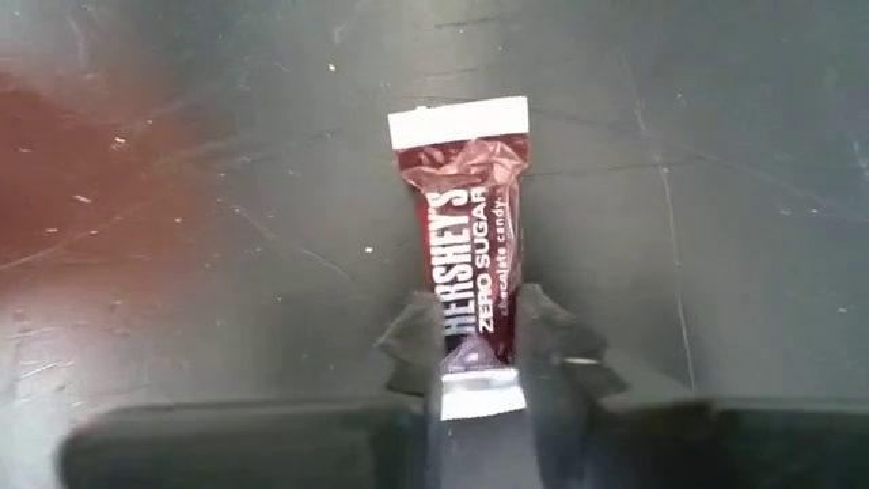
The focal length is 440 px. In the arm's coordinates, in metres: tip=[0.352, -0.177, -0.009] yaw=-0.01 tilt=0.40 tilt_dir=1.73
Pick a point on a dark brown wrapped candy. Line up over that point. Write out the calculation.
Dark brown wrapped candy: pixel (469, 237)
Going straight down, the gripper lands at: (475, 316)
Gap right in the image: about -0.001 m
Gap up in the image: about 0.019 m
Image right, in the arm's axes = (cos(yaw), sin(yaw)) = (cos(-0.01), sin(-0.01)) = (1.000, -0.010)
Image up, in the arm's axes = (-sin(yaw), cos(yaw)) = (0.010, 1.000)
Move = gap right * image right + gap up * image up = -0.001 * (1.000, -0.010) + 0.019 * (0.010, 1.000) = (-0.001, 0.019) m
Goal = tip + move = (0.352, -0.177) + (-0.001, 0.019) = (0.351, -0.158) m
Distance to move = sqrt((-0.001)^2 + 0.019^2) = 0.019 m
Already lined up (within 0.02 m)? 0.019 < 0.02, so yes
